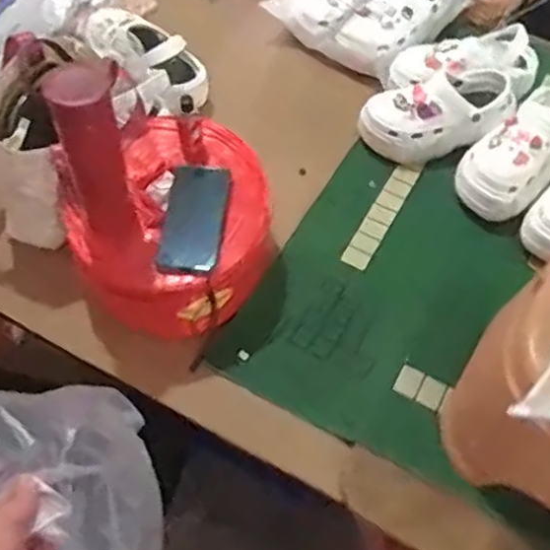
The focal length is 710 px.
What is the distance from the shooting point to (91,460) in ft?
2.294

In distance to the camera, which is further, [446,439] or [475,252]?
[475,252]

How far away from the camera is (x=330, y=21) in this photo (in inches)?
48.87

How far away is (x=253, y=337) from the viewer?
3.150ft

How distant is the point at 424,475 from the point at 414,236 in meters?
0.370

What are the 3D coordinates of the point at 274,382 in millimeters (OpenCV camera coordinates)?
(0, 140, 932)

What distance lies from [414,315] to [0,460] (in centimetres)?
55.6

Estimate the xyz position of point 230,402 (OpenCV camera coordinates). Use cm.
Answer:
(-5.7, 16.2, 91.5)

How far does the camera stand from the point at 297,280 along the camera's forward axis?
3.342 ft

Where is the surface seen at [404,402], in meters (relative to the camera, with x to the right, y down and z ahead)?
(0.166, 0.163, 0.909)

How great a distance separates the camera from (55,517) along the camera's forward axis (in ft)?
2.026

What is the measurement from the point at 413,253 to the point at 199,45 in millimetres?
651

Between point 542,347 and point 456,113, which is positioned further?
point 456,113

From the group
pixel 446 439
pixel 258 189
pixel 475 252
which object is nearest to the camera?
pixel 446 439

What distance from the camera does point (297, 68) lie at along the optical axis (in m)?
1.185

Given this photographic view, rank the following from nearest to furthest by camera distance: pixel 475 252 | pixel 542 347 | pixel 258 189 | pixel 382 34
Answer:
pixel 542 347 → pixel 258 189 → pixel 475 252 → pixel 382 34

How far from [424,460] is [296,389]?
7.21 inches

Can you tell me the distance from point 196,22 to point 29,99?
58.3cm

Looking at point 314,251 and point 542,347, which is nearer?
point 542,347

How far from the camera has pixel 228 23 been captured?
1423 millimetres

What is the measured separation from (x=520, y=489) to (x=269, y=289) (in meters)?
0.416

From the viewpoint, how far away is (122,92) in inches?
42.41

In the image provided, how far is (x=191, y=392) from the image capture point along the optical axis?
3.033 feet
